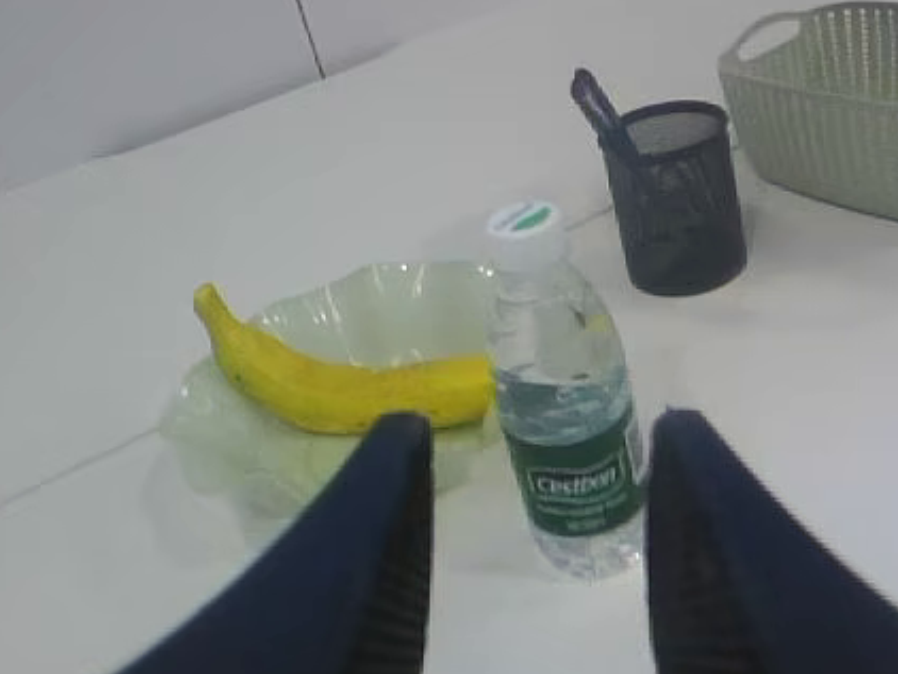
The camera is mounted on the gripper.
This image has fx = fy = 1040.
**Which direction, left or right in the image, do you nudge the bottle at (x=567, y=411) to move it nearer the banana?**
left

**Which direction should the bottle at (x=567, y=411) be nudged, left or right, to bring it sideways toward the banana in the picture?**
left

